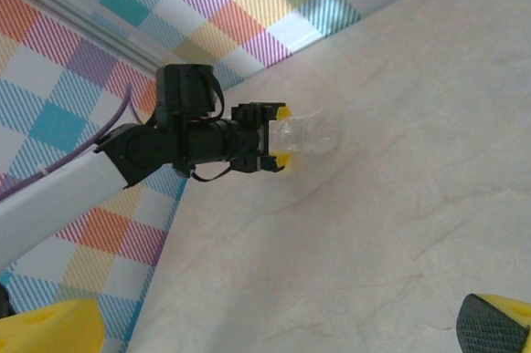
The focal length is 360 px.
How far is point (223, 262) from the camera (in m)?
0.617
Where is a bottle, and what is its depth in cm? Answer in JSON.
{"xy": [313, 132], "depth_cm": 51.7}
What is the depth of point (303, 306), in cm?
44.4
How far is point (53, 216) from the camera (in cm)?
37.4
